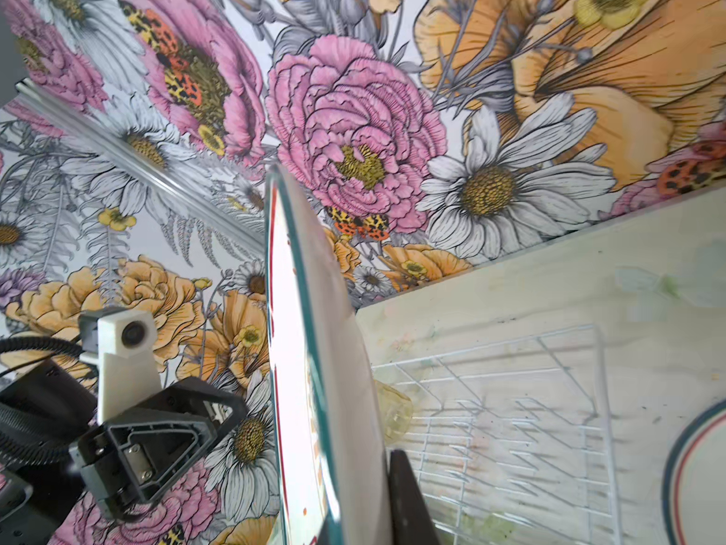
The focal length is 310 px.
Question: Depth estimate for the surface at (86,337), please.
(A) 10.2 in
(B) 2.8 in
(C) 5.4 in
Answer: A

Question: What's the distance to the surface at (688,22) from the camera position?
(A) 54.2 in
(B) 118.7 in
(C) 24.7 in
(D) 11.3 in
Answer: D

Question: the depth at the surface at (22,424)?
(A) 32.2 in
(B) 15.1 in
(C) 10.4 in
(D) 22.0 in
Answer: C

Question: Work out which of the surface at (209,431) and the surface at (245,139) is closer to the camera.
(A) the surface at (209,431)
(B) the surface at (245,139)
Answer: A

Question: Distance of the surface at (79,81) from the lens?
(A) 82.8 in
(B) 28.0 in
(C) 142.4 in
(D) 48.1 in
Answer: B

